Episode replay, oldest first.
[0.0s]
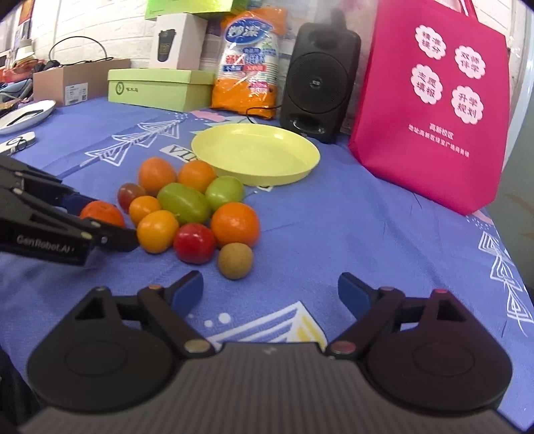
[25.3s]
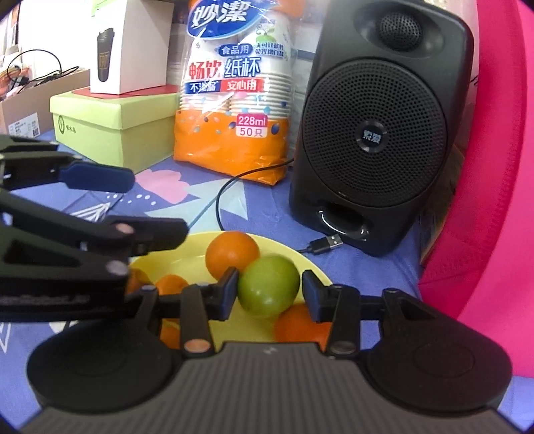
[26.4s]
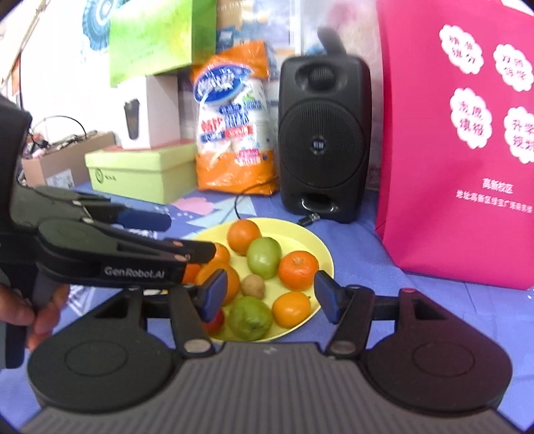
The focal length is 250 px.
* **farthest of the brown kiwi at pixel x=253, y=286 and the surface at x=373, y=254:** The surface at x=373, y=254.
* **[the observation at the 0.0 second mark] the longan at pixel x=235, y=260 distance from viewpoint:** 16.7 cm.
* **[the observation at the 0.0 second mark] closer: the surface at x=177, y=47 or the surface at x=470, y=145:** The surface at x=470, y=145.
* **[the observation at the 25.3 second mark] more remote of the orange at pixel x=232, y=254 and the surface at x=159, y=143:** The surface at x=159, y=143.
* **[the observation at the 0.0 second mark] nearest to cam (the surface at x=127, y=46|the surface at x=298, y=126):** The surface at x=298, y=126.
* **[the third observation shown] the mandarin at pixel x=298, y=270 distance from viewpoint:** 23.1 cm.
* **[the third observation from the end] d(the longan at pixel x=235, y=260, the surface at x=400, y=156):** 32.4 cm.
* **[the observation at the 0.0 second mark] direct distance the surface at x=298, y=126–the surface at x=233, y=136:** 14.1 cm.
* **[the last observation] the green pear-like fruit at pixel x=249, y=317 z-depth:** 18.7 cm.
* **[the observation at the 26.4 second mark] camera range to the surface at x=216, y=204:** 41.3 cm.
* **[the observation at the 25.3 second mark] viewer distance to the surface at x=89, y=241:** 7.0 cm.
